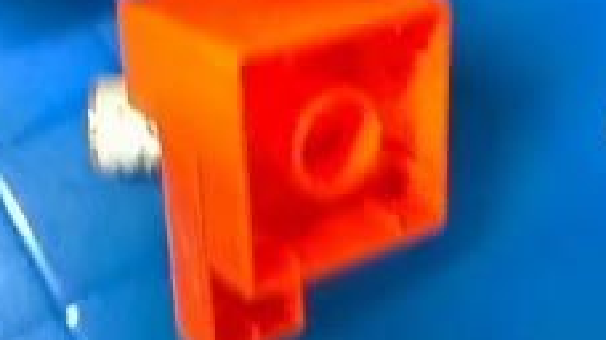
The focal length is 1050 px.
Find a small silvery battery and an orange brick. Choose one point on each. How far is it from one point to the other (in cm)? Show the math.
Small silvery battery: at (118, 128), depth ≈ 13.8 cm
Orange brick: at (291, 139), depth ≈ 11.9 cm
Gap across the image ≈ 2.1 cm
Depth gap = 13.8 − 11.9 = 1.9 cm
Total distance = √(gap across the image² + depth gap²) = √(2.1² + 1.9²) = 2.8 cm
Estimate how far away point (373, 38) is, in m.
0.121
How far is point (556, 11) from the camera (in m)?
0.151
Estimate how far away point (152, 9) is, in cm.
12.5
